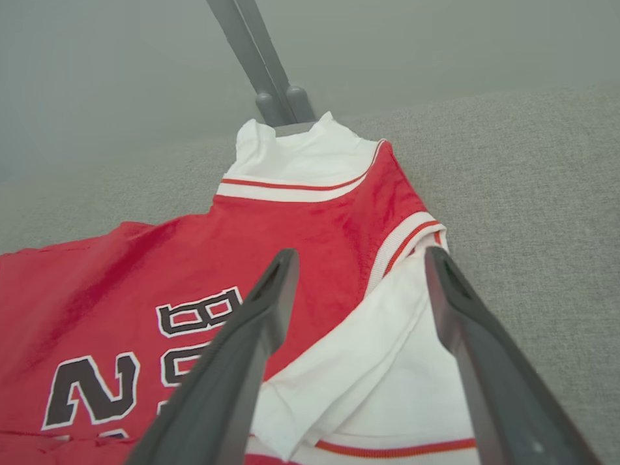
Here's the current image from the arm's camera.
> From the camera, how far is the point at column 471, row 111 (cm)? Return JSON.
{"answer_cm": 28}
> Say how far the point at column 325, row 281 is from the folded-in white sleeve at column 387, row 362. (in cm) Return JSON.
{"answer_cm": 7}
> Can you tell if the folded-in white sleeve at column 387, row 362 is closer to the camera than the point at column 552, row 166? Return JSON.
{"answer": true}
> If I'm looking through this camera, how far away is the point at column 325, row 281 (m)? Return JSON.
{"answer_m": 0.21}
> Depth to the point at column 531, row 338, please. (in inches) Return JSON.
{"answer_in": 6}
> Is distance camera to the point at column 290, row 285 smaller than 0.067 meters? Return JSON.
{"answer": false}
